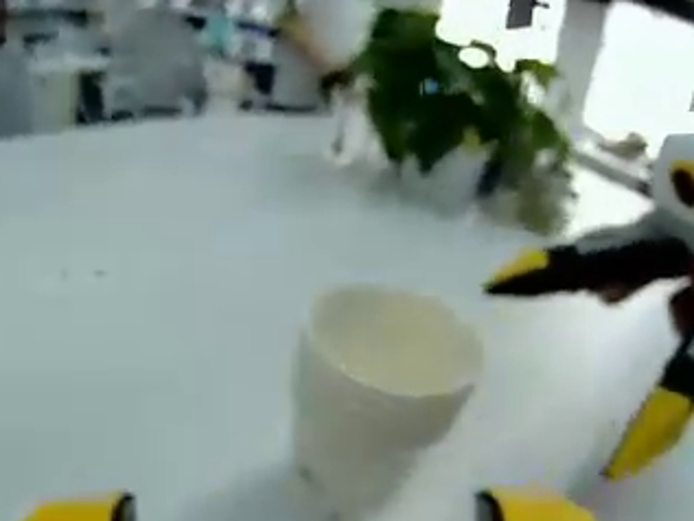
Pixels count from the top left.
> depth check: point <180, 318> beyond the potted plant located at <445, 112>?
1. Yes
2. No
2.
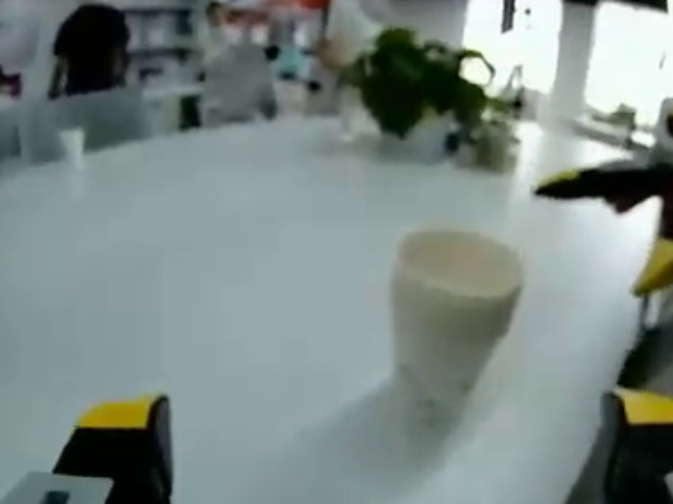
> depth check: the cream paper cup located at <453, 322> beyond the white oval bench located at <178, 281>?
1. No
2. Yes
1.
